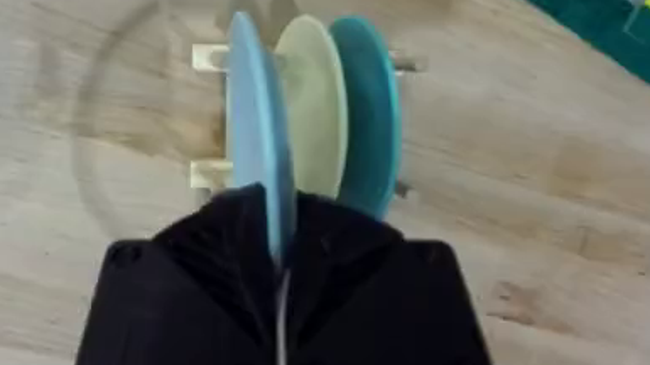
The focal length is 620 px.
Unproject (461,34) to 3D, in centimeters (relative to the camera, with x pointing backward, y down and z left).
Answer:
(-39.3, -9.3, -8.5)

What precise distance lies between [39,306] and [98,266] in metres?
0.043

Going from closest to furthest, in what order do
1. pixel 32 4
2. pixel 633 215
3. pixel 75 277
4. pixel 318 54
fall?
pixel 318 54 < pixel 32 4 < pixel 75 277 < pixel 633 215

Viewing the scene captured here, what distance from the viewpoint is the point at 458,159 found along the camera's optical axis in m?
0.409

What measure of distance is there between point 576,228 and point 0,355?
382mm

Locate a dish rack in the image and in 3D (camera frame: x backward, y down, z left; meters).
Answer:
[213, 174], at (-0.357, -0.004, 0.065)

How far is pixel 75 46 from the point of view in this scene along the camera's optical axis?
1.110 feet

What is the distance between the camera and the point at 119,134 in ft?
1.160

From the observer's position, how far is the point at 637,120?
1.429 feet

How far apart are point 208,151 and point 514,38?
0.680 feet

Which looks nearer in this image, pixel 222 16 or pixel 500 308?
pixel 222 16

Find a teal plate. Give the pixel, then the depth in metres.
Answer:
(368, 100), 0.282 metres

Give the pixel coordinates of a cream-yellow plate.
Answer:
[308, 108]

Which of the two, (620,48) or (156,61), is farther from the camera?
(620,48)

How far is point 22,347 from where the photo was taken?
0.364 meters

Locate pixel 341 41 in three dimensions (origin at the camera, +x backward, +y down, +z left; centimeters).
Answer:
(-30.2, -6.9, -0.8)

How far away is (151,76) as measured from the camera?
352mm

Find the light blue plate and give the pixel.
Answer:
(254, 117)

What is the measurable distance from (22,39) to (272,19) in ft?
0.468

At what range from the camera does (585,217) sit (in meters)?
0.440

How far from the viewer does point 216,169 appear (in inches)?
14.02
